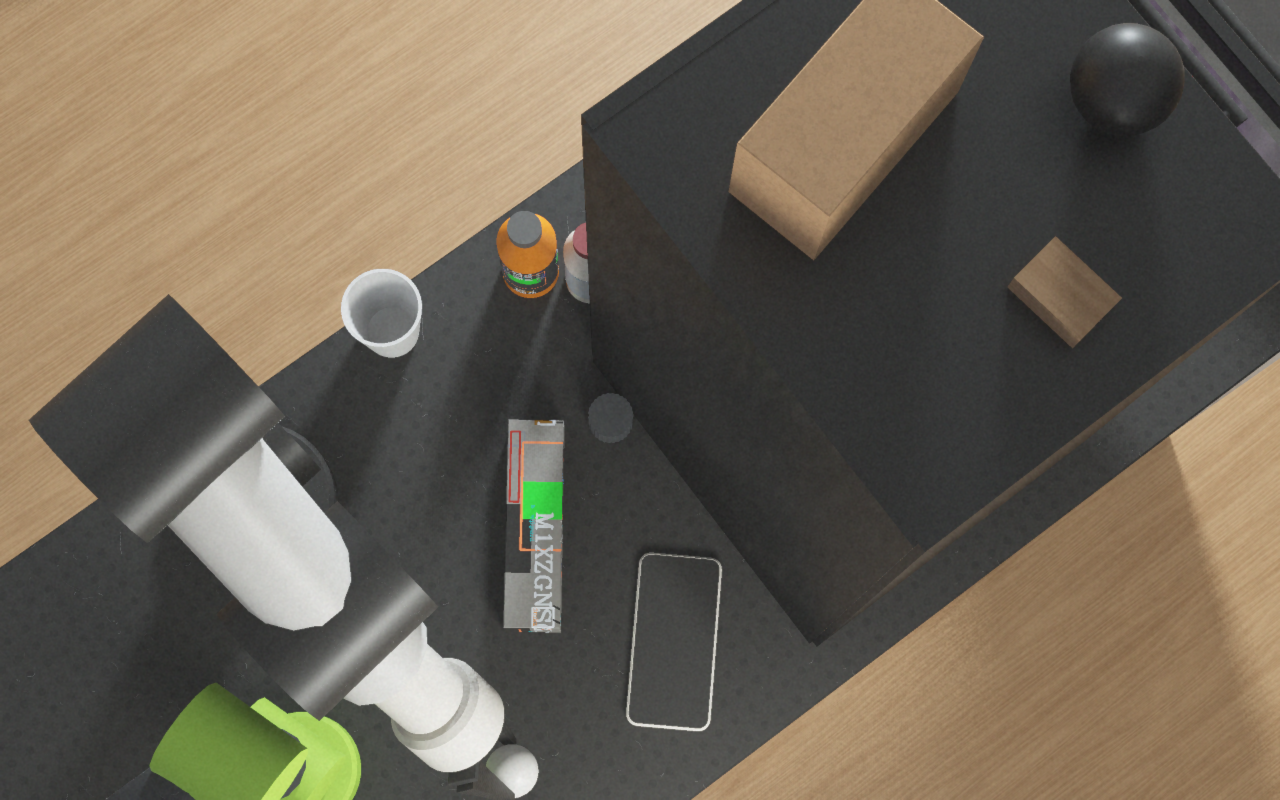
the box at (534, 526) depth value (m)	1.8
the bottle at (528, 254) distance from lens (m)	1.8
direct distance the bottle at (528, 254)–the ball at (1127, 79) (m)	0.7
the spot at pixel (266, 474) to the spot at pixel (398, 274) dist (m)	0.5
